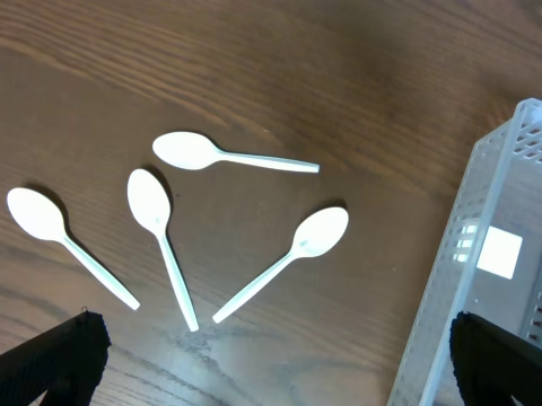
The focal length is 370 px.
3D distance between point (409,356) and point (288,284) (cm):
13.4
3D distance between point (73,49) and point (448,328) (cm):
45.7
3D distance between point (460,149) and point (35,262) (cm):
45.3
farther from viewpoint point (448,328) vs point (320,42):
point (320,42)
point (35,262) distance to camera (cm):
36.9
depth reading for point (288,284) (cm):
36.8
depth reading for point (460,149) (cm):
38.5
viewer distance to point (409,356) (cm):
34.7
